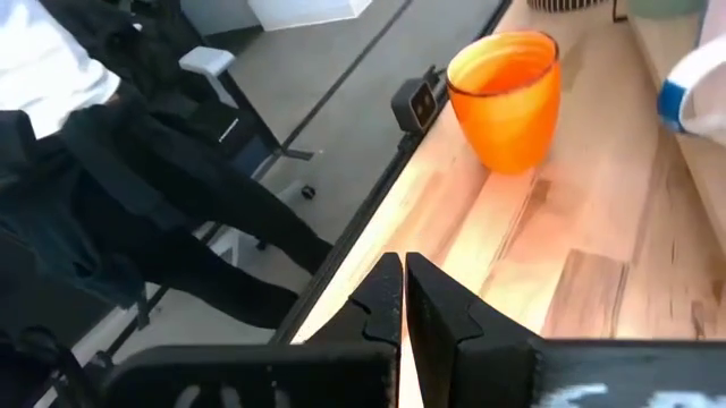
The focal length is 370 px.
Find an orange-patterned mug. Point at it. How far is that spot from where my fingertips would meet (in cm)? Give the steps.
Where the fingertips would meet: pixel (404, 268), depth ≈ 10.9 cm
Orange-patterned mug: pixel (503, 73), depth ≈ 32.5 cm
Ahead = object depth - fingertip depth = 32.5 - 10.9 = 21.6 cm
Right of the fingertips ≈ 10.8 cm
Down from the fingertips ≈ -13.6 cm
Distance = √(ahead² + right² + down²) = √(21.6² + 10.8² + (-13.6)²) = 27.7 cm
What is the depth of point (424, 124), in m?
0.42
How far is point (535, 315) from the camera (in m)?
0.26
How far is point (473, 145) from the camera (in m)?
0.32
